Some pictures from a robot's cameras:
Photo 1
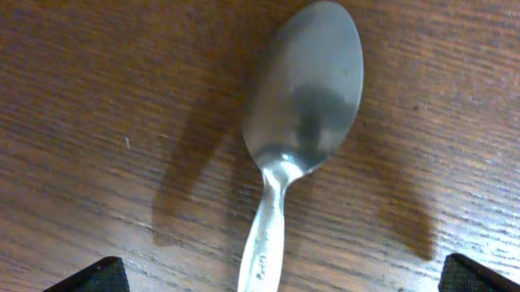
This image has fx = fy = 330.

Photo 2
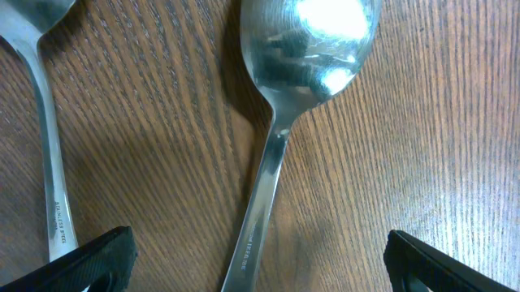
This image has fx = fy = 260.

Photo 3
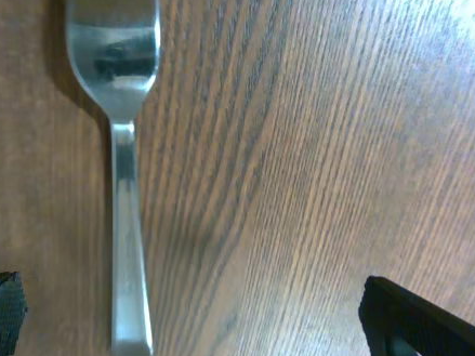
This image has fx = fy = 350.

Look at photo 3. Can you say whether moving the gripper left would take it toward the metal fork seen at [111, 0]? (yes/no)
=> Yes
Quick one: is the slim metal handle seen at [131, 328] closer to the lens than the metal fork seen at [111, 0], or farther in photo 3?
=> Farther
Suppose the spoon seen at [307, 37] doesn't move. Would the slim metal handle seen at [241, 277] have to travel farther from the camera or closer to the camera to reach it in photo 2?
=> Closer
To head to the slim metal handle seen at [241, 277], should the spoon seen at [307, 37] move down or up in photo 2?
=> Down
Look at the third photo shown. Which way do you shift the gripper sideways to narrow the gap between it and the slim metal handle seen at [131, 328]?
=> Left
